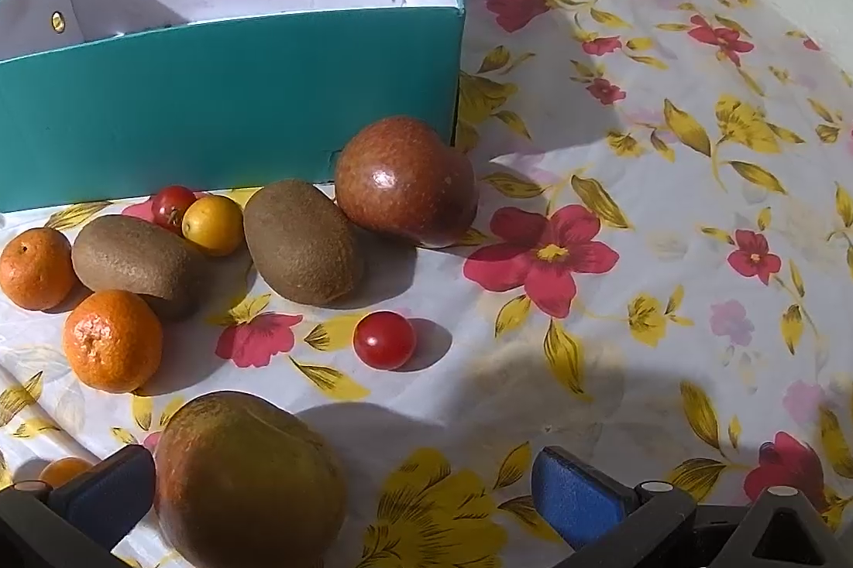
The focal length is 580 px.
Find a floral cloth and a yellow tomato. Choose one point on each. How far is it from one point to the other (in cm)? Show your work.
Floral cloth: pixel (697, 284), depth ≈ 27.2 cm
Yellow tomato: pixel (215, 217), depth ≈ 27.4 cm
Offset across the image ≈ 25.6 cm
Depth offset = 27.4 - 27.2 = 0.2 cm
Total distance = √(offset across the image² + depth offset²) = √(25.6² + 0.2²) = 25.6 cm
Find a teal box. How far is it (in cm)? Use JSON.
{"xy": [219, 43], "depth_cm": 23.3}
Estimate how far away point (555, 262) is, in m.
0.282
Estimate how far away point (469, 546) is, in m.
0.212
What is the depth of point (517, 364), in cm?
25.3
